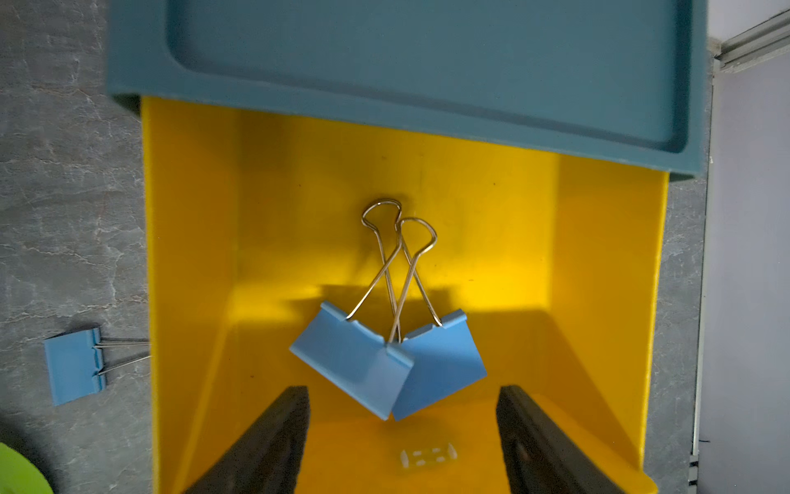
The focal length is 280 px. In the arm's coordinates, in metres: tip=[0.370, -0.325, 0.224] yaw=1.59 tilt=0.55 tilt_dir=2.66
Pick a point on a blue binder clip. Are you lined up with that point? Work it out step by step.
Blue binder clip: pixel (366, 366)
Where the gripper would land: (343, 296)
Offset right in the image ≈ -0.005 m (measured parallel to the ground, though from here the point appears right of the landing spot)
Offset up in the image ≈ -0.002 m
Image right, in the arm's axes = (cos(yaw), sin(yaw)) = (cos(1.59), sin(1.59)) = (-0.019, 1.000)
Image up, in the arm's axes = (-sin(yaw), cos(yaw)) = (-1.000, -0.019)
Move = offset right * image right + offset up * image up = -0.005 * (-0.019, 1.000) + (-0.002) * (-1.000, -0.019) = (0.002, -0.005) m
Target = tip + move = (0.370, -0.325) + (0.002, -0.005) = (0.372, -0.330) m
Length of the move = sqrt(0.002^2 + (-0.005)^2) = 0.005 m
Lined up (within 0.02 m)? 0.005 < 0.02, so yes
